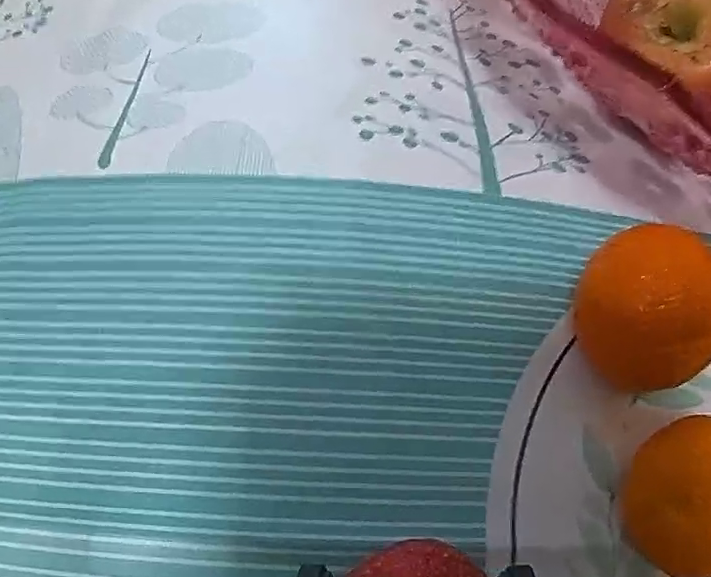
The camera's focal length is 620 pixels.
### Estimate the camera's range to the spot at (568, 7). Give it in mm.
145 millimeters

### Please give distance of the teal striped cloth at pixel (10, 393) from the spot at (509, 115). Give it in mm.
188 millimeters

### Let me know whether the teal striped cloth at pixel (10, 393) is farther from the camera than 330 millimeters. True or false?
false

